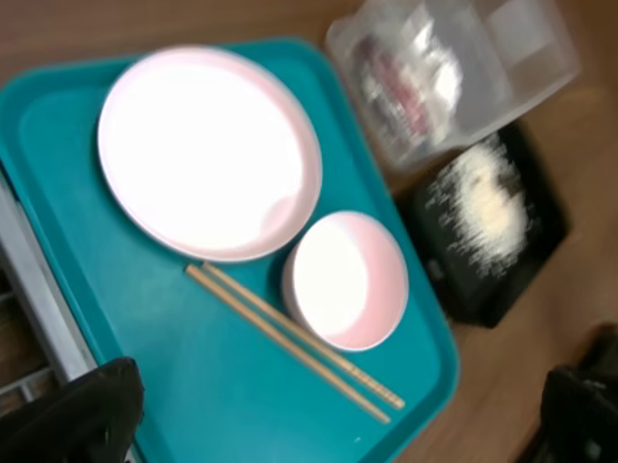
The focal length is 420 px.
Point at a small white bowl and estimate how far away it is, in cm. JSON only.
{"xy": [346, 272], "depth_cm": 39.4}
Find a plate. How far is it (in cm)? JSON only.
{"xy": [209, 145], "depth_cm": 36.1}
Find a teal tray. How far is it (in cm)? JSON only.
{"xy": [241, 407], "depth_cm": 33.6}
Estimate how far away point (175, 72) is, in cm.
34.8
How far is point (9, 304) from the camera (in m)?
0.26
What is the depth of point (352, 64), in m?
0.46
